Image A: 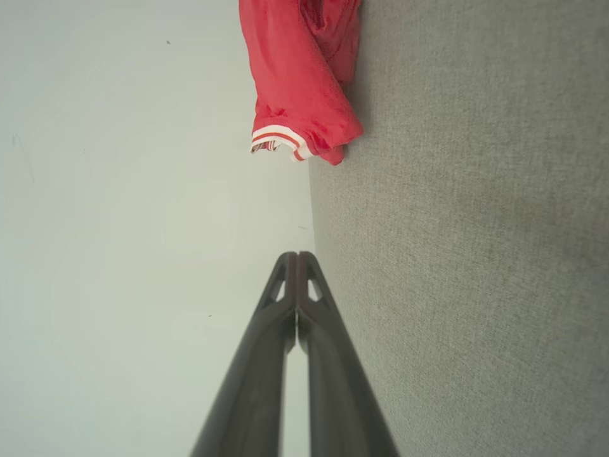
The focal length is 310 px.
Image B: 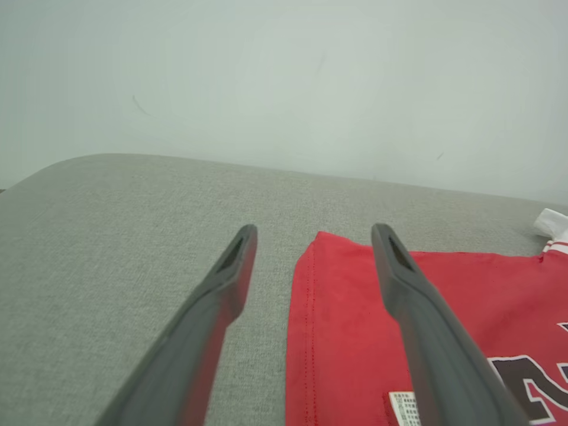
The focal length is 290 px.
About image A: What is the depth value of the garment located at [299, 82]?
approximately 19.4 cm
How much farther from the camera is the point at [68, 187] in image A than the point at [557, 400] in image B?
35.6 cm
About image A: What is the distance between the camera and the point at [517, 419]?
approximately 14.6 cm
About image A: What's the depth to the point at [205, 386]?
approximately 73.6 cm
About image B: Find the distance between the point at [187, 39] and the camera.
approximately 43.0 cm
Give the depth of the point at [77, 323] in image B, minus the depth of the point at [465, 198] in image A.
4.2 cm
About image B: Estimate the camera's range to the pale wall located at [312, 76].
approximately 44.6 cm
